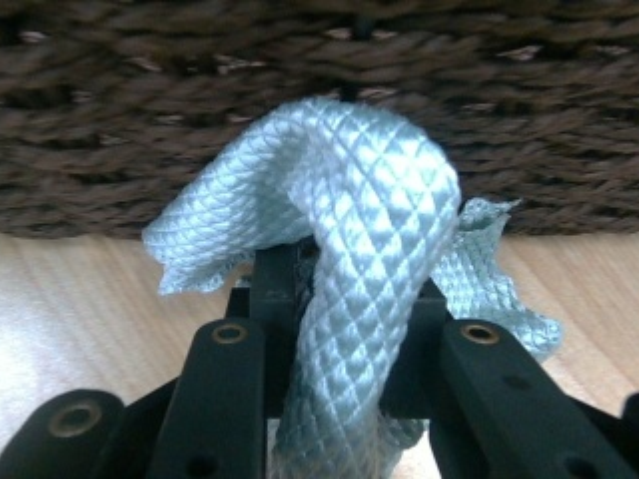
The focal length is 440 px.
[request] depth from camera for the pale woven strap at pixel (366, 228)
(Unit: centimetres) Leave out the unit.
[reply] 6.4
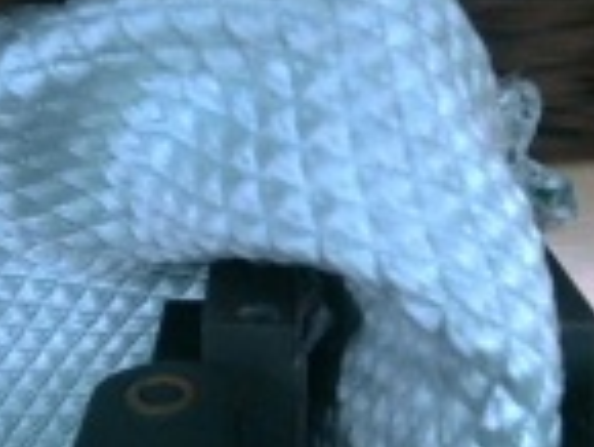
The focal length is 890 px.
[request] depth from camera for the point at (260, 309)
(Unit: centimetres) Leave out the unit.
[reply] 7.7
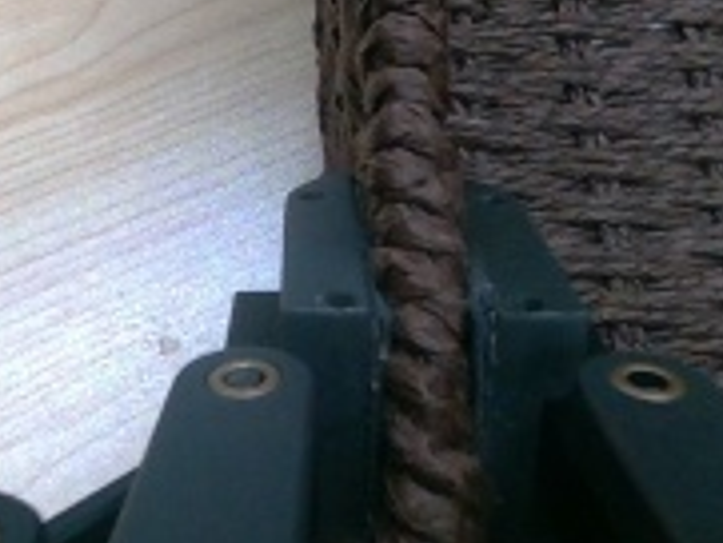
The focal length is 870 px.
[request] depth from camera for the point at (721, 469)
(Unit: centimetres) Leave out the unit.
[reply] 6.7
